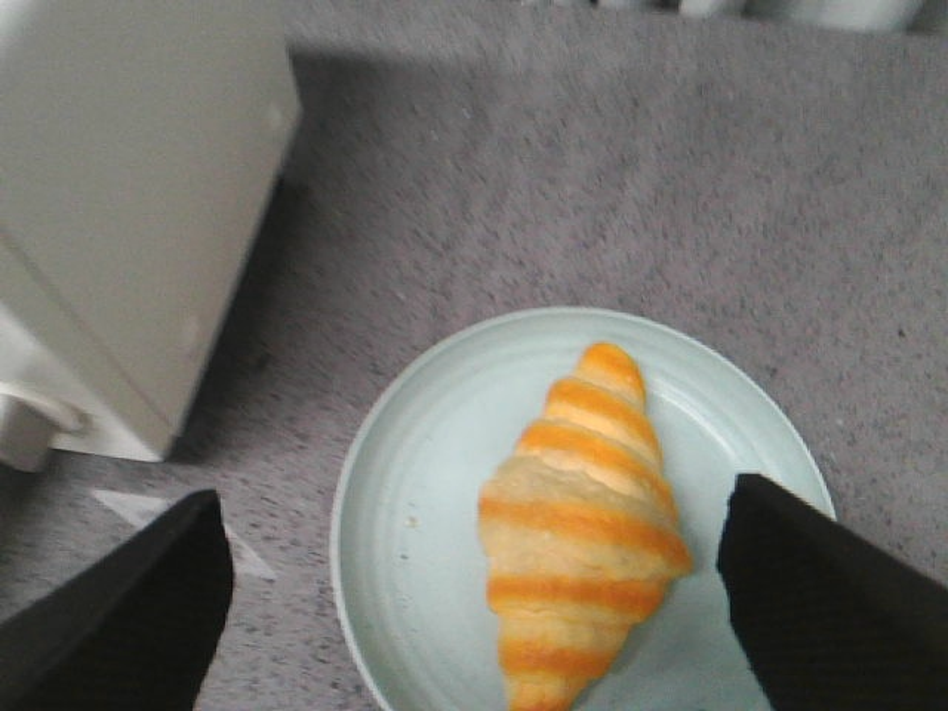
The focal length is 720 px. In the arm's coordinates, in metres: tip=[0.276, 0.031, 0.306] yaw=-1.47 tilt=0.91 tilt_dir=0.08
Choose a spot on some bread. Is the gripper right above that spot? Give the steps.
Bread: at (578, 514)
Where the gripper would land: (478, 682)
Gap right in the picture ≈ 0.038 m
Gap up in the picture ≈ 0.049 m
Picture right, in the arm's axes = (cos(yaw), sin(yaw)) = (cos(-1.47), sin(-1.47)) = (0.101, -0.995)
Picture up, in the arm's axes = (-sin(yaw), cos(yaw)) = (0.995, 0.101)
Move = gap right · picture right + gap up · picture up = 0.038 · (0.101, -0.995) + 0.049 · (0.995, 0.101) = (0.053, -0.033) m
Target = tip + move = (0.276, 0.031) + (0.053, -0.033) = (0.329, -0.002) m
Distance to move = √(0.053² + (-0.033)²) = 0.062 m
Lined up (within 0.02 m)? 0.062 ≥ 0.02, so no
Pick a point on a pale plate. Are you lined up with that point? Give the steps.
Pale plate: at (409, 571)
Where the gripper would land: (478, 682)
Gap right in the picture ≈ -0.027 m
Gap up in the picture ≈ 0.042 m
Picture right, in the arm's axes = (cos(yaw), sin(yaw)) = (cos(-1.47), sin(-1.47)) = (0.101, -0.995)
Picture up, in the arm's axes = (-sin(yaw), cos(yaw)) = (0.995, 0.101)
Move = gap right · picture right + gap up · picture up = -0.027 · (0.101, -0.995) + 0.042 · (0.995, 0.101) = (0.039, 0.031) m
Target = tip + move = (0.276, 0.031) + (0.039, 0.031) = (0.315, 0.062) m
Distance to move = √(0.039² + 0.031²) = 0.050 m
Lined up (within 0.02 m)? 0.050 ≥ 0.02, so no
